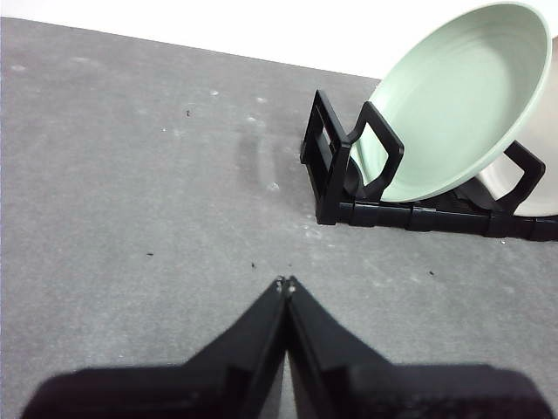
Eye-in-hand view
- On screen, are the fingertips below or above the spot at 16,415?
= above
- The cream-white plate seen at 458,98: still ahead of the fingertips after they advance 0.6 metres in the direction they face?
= no
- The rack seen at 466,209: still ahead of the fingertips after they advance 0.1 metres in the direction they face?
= yes
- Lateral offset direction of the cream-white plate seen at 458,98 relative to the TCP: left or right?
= right
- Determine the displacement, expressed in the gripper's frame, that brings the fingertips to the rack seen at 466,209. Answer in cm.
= 17.5 to the right, 6.3 down, 24.7 forward
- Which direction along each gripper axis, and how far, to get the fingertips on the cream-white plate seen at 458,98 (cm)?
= 15.9 to the right, 4.0 up, 26.3 forward
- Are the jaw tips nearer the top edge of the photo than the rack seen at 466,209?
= no
